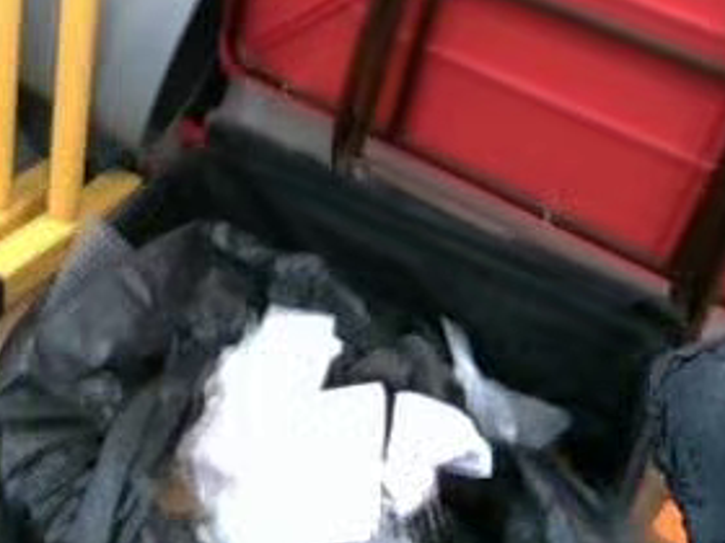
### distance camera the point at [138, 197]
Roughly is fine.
93 cm

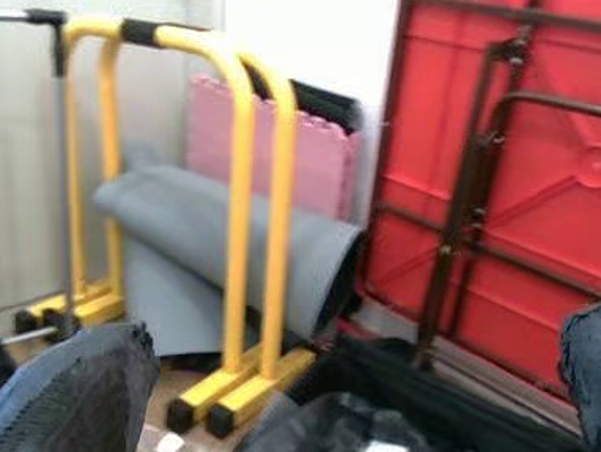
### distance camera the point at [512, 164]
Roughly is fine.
115 cm

